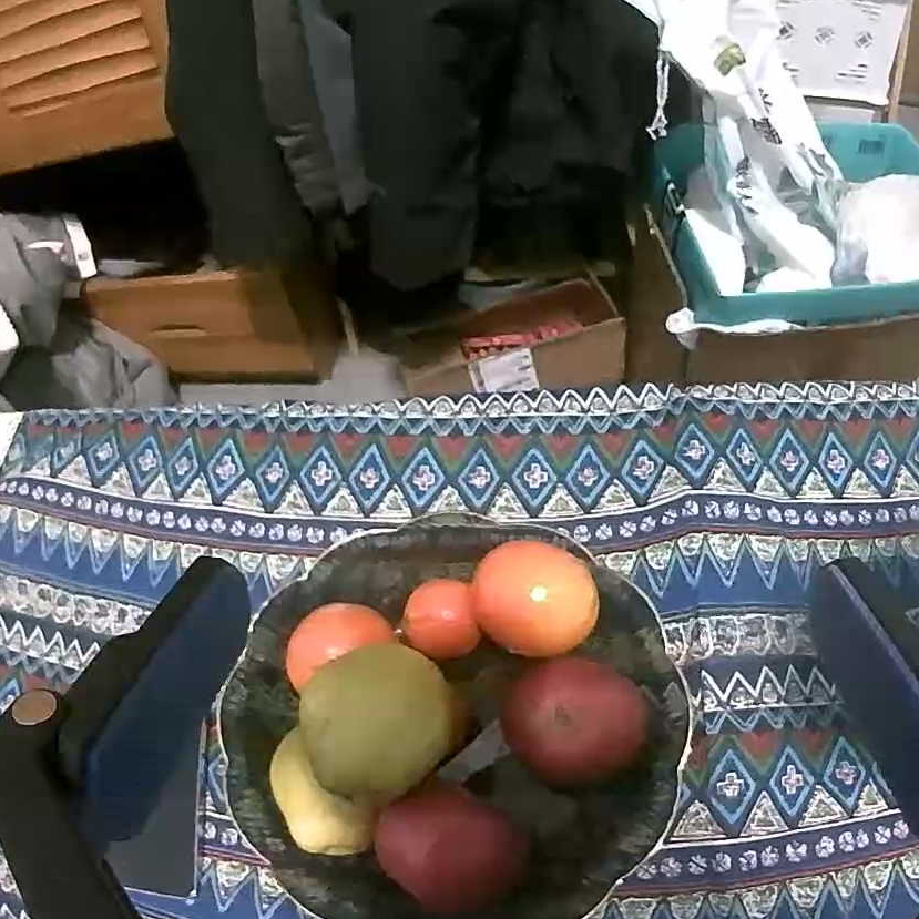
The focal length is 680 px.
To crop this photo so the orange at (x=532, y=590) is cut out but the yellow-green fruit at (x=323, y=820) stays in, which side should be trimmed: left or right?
Right
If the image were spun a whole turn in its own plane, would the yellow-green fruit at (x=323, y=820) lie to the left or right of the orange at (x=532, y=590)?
Left
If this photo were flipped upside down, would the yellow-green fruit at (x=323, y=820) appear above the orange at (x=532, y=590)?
Yes
